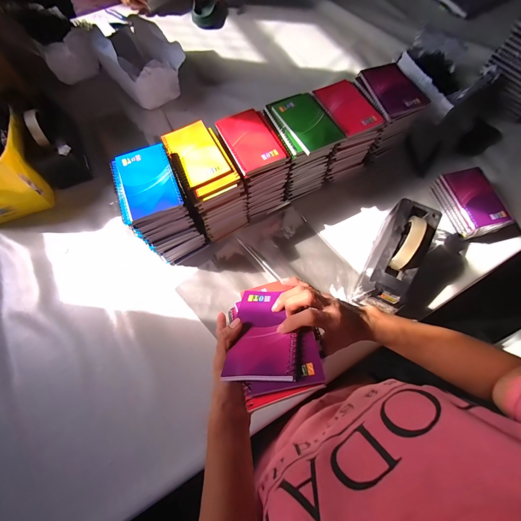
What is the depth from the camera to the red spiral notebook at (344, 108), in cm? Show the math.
Opposite edges: (313, 92), (383, 124)
True size parallel to the image plane ≈ 14.9 cm
Size in the image = √((383 − 313)² + (124 − 92)²) = 77 px
Focal length ≈ 270 px
Distance from the camera = focal length × true size / size in the image = 270 × 14.9 / 77 = 52.2 cm
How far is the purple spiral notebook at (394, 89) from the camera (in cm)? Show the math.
Opposite edges: (371, 67), (409, 114)
True size parallel to the image plane ≈ 12.2 cm
Size in the image = √((409 − 371)² + (114 − 67)²) = 60 px
Distance from the camera = focal length × true size / size in the image = 270 × 12.2 / 60 = 54.9 cm
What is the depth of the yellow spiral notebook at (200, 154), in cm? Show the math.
Opposite edges: (182, 127), (212, 181)
True size parallel to the image plane ≈ 10.9 cm
Size in the image = √((212 − 182)² + (181 − 127)²) = 62 px
Distance from the camera = focal length × true size / size in the image = 270 × 10.9 / 62 = 47.5 cm
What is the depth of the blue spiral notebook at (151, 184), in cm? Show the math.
Opposite edges: (133, 151), (155, 214)
True size parallel to the image plane ≈ 10.8 cm
Size in the image = √((155 − 133)² + (214 − 151)²) = 67 px
Distance from the camera = focal length × true size / size in the image = 270 × 10.8 / 67 = 43.5 cm
